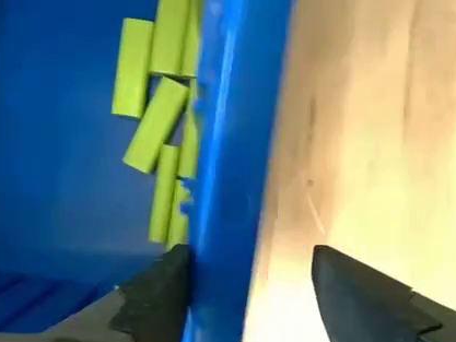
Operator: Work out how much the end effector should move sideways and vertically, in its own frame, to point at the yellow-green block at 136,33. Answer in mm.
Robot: 63 mm left / 79 mm up
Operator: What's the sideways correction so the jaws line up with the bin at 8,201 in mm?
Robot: 156 mm left
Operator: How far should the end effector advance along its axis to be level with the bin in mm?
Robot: 132 mm
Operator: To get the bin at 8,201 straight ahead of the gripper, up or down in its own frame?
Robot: down
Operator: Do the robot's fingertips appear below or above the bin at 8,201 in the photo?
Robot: below
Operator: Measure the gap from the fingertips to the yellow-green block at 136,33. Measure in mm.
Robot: 184 mm
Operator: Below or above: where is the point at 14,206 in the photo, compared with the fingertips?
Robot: above
